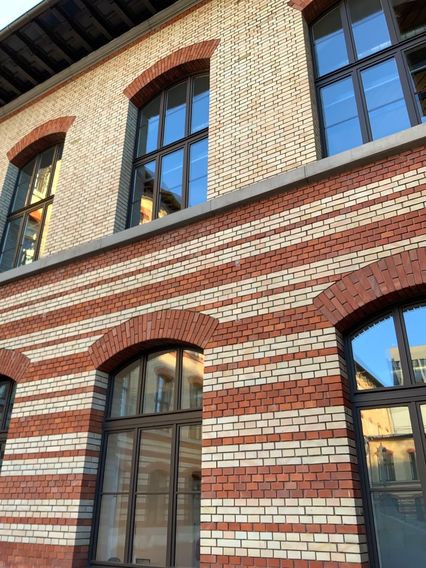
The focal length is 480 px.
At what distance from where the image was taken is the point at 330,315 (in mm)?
4840

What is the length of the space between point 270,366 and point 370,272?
1.39 m

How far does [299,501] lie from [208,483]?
3.42 ft

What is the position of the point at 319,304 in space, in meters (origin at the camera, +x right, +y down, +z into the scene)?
(1.11, 0.27, 4.92)

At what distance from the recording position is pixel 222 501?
471 centimetres

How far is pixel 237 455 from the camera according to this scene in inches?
189

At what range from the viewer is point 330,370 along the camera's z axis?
15.1 ft

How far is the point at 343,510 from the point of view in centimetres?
407

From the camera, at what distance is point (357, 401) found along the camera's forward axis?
4.60 m

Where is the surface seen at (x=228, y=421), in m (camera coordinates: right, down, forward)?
(0.17, 1.50, 4.98)

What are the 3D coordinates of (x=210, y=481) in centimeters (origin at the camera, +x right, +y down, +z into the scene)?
(-1, 209, 488)

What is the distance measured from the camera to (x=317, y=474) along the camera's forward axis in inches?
168

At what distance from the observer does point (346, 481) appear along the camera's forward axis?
4.16 metres

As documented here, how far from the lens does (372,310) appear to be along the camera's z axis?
188 inches
